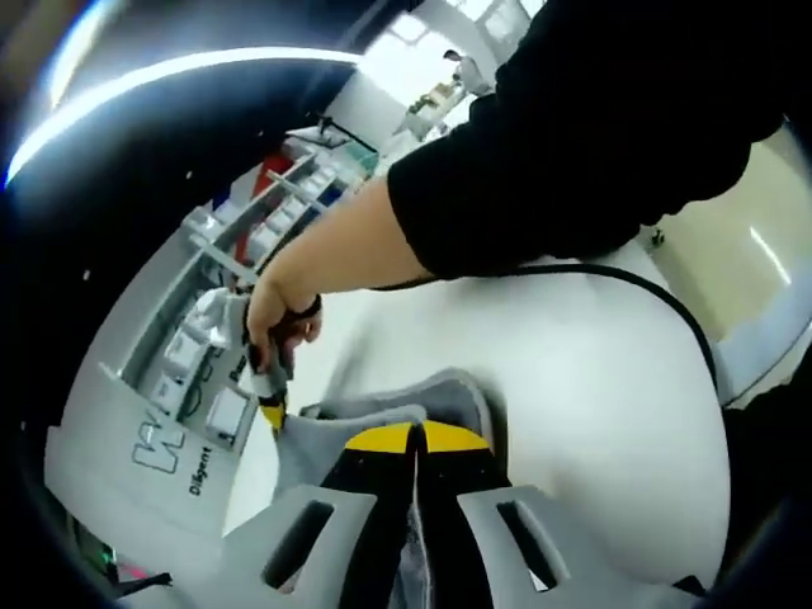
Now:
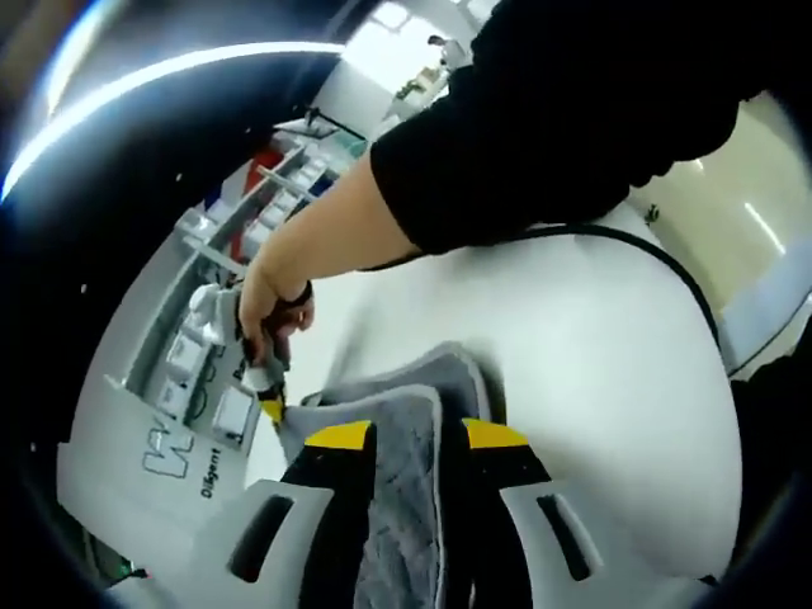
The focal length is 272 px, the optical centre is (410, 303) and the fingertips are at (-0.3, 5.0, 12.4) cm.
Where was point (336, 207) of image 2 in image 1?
[351, 227]
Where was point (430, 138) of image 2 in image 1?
[448, 167]
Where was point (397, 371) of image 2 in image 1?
[400, 391]
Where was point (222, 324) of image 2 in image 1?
[230, 328]
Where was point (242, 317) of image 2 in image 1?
[250, 324]
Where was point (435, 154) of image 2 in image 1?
[456, 181]
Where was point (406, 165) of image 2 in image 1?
[423, 191]
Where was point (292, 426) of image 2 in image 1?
[290, 435]
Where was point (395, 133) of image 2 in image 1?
[412, 158]
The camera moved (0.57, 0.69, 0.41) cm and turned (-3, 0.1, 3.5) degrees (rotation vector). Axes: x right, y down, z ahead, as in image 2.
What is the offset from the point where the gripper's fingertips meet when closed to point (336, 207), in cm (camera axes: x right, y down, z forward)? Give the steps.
Match in image 1: (351, 227)
Lens distortion: small
Without the rotation = (351, 227) rotated by (3, -0.1, -3.5) degrees = (345, 215)
Shift in x = 345 - 336 = 9 px, too small to triangulate
Depth by eye: about 19.4 cm
Right of the camera: about -5.6 cm
Down from the camera: about -7.4 cm
Offset = (right, down, depth) - fingertips = (-5.6, -7.4, 19.4) - (-0.3, 5.0, 12.4) = (-5.3, -12.4, 7.0) cm
If I closed now, would that point be between the fingertips? no
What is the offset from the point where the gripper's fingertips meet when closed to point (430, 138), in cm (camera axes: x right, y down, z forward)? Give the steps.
Match in image 1: (448, 167)
Lens distortion: noticeable, but triangulation still works here
Without the rotation = (448, 167) rotated by (3, -0.1, -3.5) degrees = (440, 147)
Shift in x = 440 - 430 = 10 px
Pixels from centre = 440 - 410 = 30 px
Depth = (focal length * move right - pixels from centre * move ahead) / shift = (272 * 0.57 - 30 * 0.41) / 10 = (155.04 - 12.3) / 10 = 142.74 / 10 = 14.3 cm
Right of the camera: about 1.2 cm
Down from the camera: about -10.0 cm
Offset = (right, down, depth) - fingertips = (1.2, -10.0, 14.3) - (-0.3, 5.0, 12.4) = (1.5, -15.0, 1.9) cm
If I closed now, would that point be between the fingertips? no
